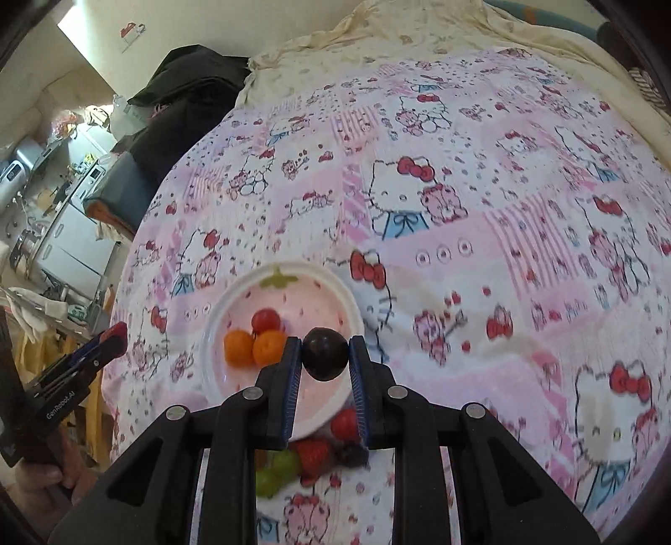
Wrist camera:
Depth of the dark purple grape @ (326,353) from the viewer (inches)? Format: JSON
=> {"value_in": 4.6}
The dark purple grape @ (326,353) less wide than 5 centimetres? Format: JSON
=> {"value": true}
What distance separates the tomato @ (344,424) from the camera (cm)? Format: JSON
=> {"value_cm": 18.8}
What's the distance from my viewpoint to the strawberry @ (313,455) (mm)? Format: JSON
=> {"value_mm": 181}
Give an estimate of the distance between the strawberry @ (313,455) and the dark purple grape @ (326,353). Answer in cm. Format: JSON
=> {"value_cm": 13.3}
